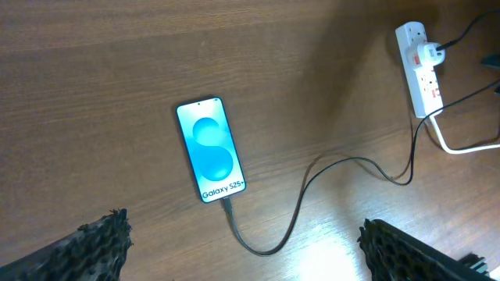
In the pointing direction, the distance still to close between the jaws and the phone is 0.27 m.
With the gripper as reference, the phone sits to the left.
